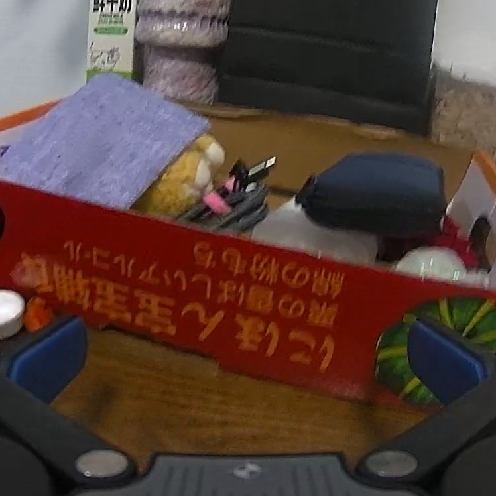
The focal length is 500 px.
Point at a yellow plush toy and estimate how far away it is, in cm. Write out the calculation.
Location: (187, 180)
Edge pixels: (167, 167), (200, 199)
Size in pixels = sqrt((200 - 167)**2 + (199 - 167)**2) = 46 px
Physical size ~ 3.0 cm
Distance = focal length * physical size / size in pixels = 500 * 3.0 / 46 = 32.6 cm
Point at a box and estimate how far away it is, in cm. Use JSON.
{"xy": [279, 314], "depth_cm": 19.3}
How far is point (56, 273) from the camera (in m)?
0.222
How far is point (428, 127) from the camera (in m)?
0.572
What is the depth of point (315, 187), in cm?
23.4
